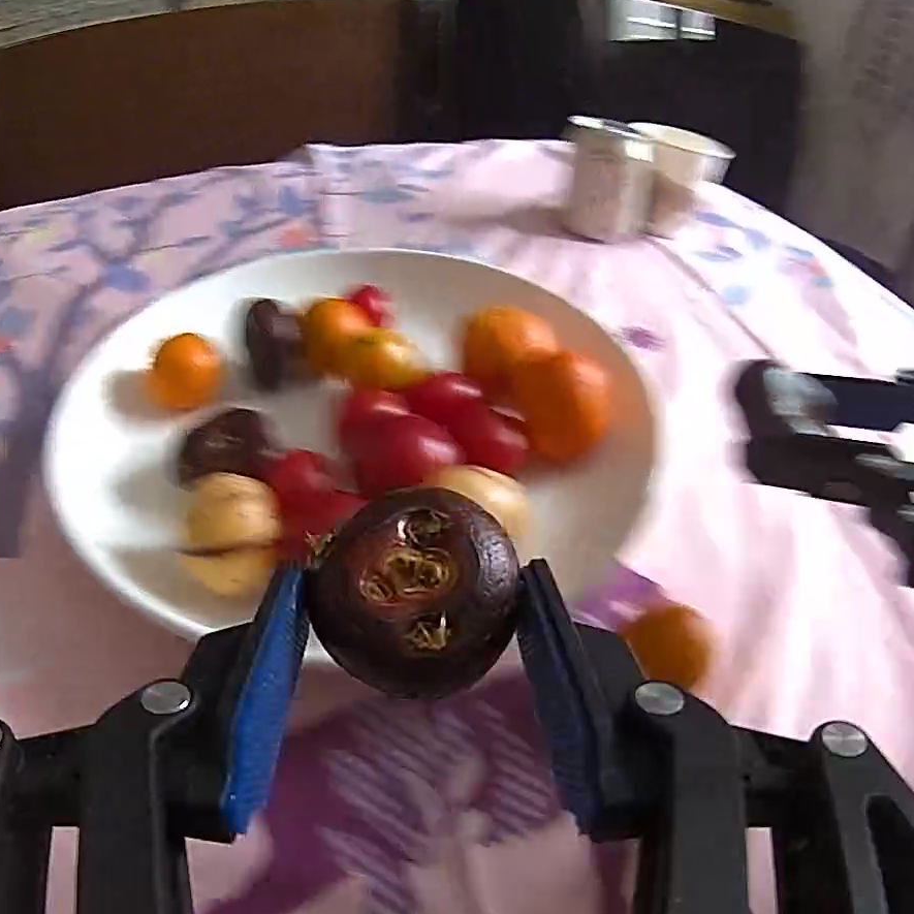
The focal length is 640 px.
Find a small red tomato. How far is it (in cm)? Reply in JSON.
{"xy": [398, 452], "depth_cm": 21.9}
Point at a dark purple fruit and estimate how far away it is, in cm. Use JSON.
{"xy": [409, 597], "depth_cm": 11.0}
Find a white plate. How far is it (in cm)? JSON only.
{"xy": [117, 504], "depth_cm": 22.6}
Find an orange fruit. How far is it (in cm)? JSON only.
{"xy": [186, 373], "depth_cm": 27.0}
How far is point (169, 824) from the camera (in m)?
0.055
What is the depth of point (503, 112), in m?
1.079
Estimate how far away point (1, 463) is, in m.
0.258
